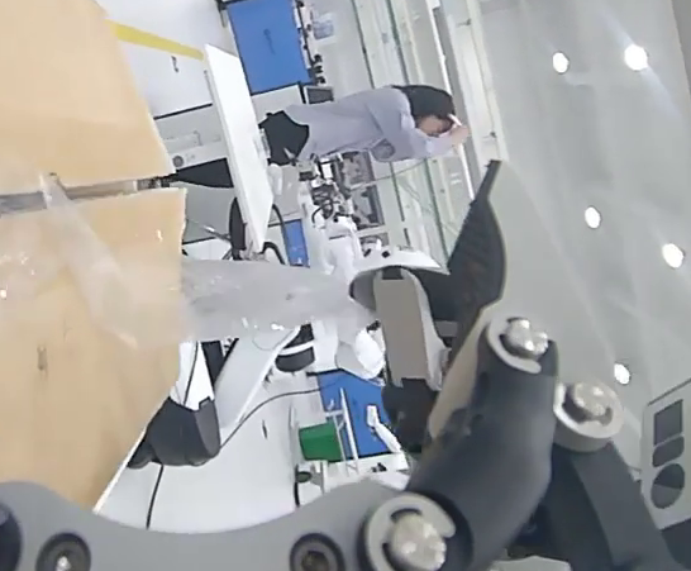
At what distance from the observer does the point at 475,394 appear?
3.51 inches

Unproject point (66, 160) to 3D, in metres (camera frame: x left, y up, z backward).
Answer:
(0.113, 0.049, -0.231)

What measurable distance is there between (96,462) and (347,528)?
204 millimetres

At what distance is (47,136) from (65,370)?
92 mm

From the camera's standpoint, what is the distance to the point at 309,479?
6062 millimetres

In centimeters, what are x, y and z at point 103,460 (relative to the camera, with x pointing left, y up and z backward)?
(9.9, -7.3, -25.5)

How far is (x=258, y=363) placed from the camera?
2138mm

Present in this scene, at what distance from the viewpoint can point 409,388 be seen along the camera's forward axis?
0.338 meters

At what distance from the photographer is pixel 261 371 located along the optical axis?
7.066 feet

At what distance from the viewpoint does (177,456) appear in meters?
2.050

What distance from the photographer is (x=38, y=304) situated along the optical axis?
0.195m

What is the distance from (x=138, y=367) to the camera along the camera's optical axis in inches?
11.97

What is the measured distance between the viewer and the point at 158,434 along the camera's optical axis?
2.004m

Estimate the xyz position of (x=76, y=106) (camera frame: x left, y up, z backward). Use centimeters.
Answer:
(12.2, 8.0, -25.5)
